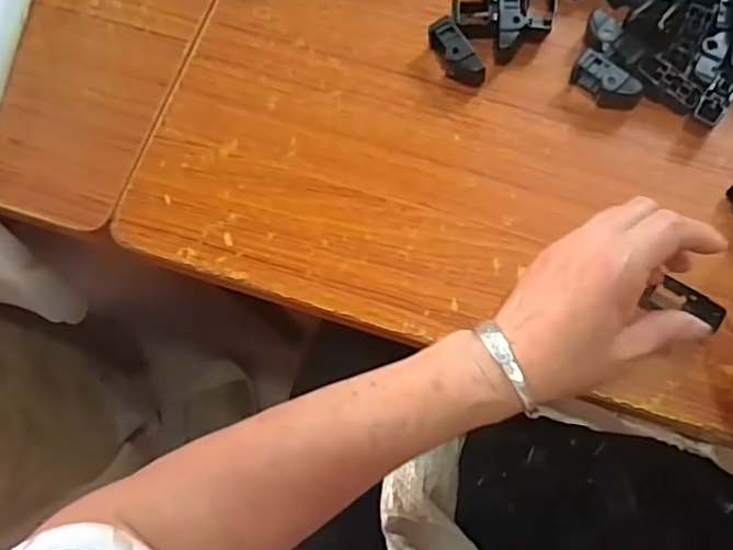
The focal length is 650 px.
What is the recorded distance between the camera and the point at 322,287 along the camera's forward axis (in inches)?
17.41

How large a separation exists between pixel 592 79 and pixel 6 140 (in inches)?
16.43

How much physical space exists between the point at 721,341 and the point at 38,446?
27.08 inches

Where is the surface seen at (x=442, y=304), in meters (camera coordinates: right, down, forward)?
(0.053, 0.020, 0.429)

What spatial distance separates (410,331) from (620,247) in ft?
0.50

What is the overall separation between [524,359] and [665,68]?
250 millimetres

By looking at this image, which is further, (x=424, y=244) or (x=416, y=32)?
(x=416, y=32)

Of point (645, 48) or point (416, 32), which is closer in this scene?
point (645, 48)

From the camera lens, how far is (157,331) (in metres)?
1.01

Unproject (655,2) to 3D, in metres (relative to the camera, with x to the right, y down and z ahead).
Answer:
(0.194, -0.180, 0.426)

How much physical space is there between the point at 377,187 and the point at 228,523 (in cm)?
24.0

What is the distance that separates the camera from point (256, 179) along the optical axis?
1.541ft

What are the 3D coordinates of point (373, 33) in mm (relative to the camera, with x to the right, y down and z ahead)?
(9, -176, 497)

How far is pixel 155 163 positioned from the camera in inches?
19.02

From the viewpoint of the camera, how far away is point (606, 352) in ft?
1.07

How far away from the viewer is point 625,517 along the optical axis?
0.49 m

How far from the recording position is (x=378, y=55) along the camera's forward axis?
19.30 inches

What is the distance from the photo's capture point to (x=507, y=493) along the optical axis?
0.53m

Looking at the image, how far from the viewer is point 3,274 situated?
0.55 metres

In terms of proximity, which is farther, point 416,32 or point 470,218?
point 416,32

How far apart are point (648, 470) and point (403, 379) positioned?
27.8cm
